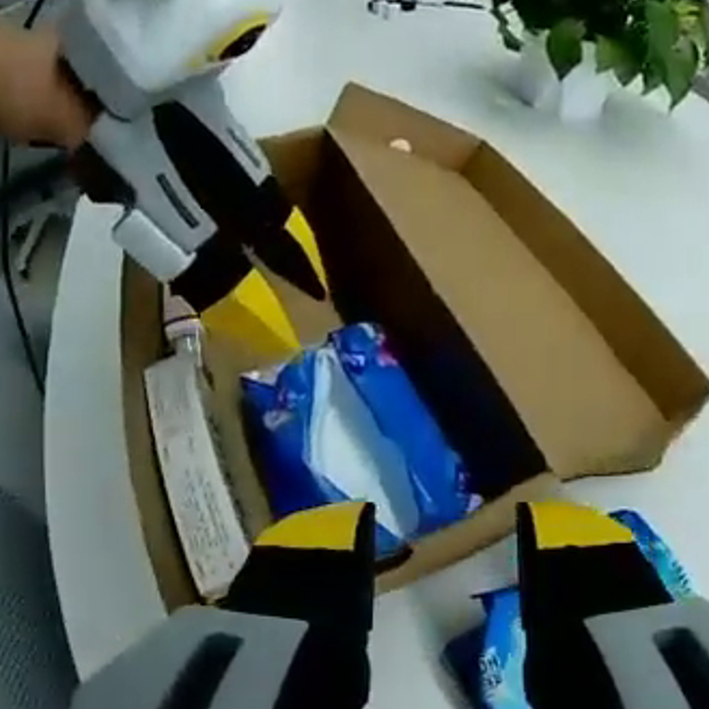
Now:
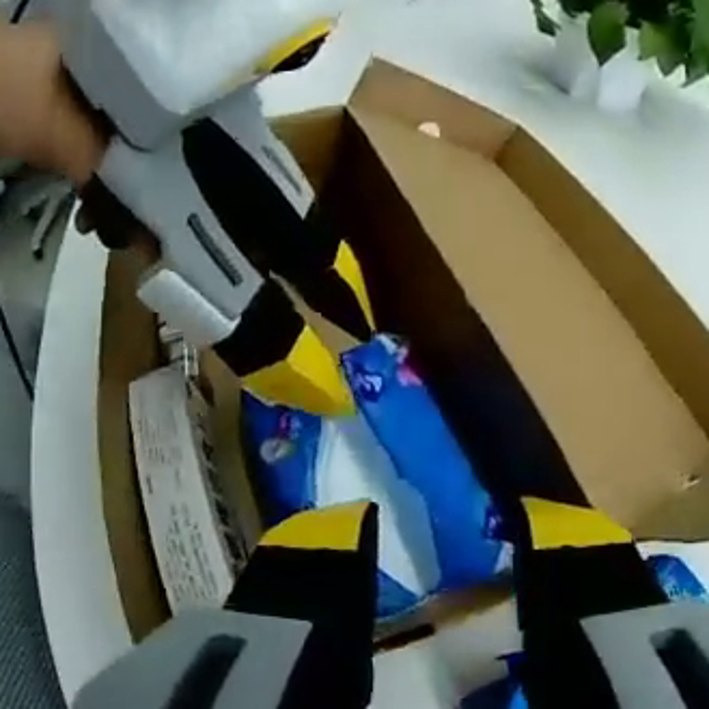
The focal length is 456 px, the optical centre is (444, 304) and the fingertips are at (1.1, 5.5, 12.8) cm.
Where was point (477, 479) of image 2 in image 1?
[446, 439]
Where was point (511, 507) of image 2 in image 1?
[479, 465]
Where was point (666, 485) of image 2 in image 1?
[614, 442]
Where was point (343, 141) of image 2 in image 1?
[324, 158]
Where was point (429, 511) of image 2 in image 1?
[408, 466]
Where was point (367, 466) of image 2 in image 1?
[353, 428]
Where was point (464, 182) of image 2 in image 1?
[433, 192]
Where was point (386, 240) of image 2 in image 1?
[366, 248]
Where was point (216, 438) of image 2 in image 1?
[218, 421]
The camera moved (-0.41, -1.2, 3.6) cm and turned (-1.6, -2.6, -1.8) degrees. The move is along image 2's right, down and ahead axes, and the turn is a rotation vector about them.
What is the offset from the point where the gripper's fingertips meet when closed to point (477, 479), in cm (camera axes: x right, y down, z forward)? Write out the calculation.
Match in image 1: (446, 439)
Lens distortion: too large to triangulate
Estimated depth ≈ 18.0 cm
Right of the camera ≈ 1.4 cm
Down from the camera ≈ 7.3 cm
From the fingertips = (right, down, depth) − fingertips = (1.4, 7.3, 18.0) − (1.1, 5.5, 12.8) = (0.3, 1.8, 5.2) cm
Between the fingers? no
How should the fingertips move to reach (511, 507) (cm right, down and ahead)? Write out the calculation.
Match in image 1: (479, 465)
Lens distortion: too large to triangulate
Estimated depth ≈ 17.1 cm
Right of the camera ≈ 2.8 cm
Down from the camera ≈ 8.3 cm
From the fingertips = (right, down, depth) − fingertips = (2.8, 8.3, 17.1) − (1.1, 5.5, 12.8) = (1.7, 2.8, 4.3) cm
Between the fingers? no
